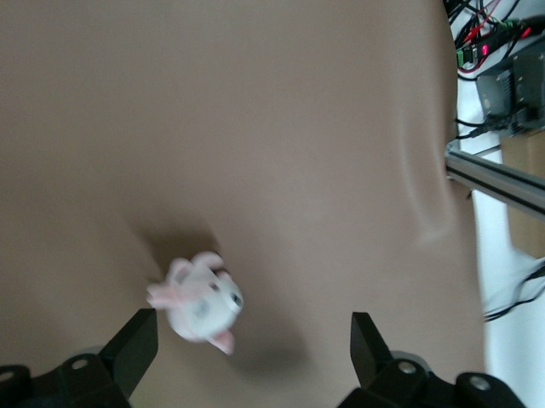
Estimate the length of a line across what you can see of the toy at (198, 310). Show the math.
True size ≈ 11.4 cm
Endpoints: (176, 332), (231, 278)
Size in the image = √((231 - 176)² + (332 - 278)²) = 77 px
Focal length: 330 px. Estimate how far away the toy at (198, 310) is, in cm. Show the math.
Distance = focal length · true size / size in the image = 330 · 11.4 / 77 = 48.9 cm
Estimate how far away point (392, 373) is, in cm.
10.2
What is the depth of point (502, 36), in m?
0.59
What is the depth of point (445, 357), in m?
0.82
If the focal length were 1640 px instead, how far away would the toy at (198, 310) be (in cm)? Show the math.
Distance = focal length · true size / size in the image = 1640 · 11.4 / 77 = 242.8 cm
